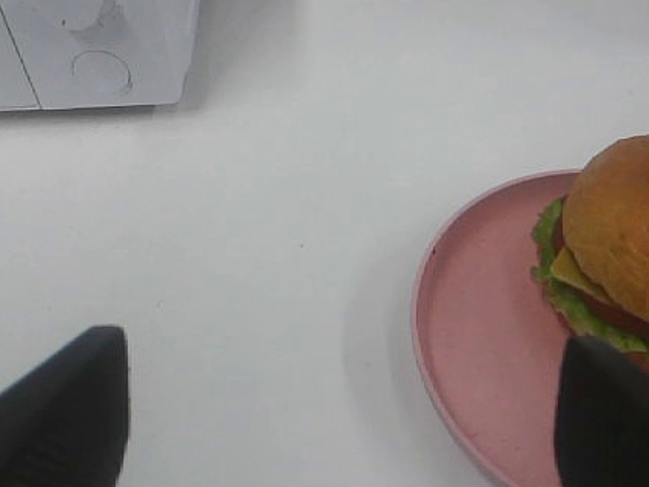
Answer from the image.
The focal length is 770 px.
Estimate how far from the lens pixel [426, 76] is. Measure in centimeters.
It's 54.3 cm away.

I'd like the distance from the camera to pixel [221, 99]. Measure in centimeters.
Estimated at 53.8 cm.

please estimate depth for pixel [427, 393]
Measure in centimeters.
Looks like 39.1 cm.

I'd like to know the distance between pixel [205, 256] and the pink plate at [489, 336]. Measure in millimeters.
The distance is about 166 mm.

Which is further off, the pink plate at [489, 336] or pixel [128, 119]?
Pixel [128, 119] is the farther one.

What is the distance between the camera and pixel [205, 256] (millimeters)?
About 450 mm from the camera.

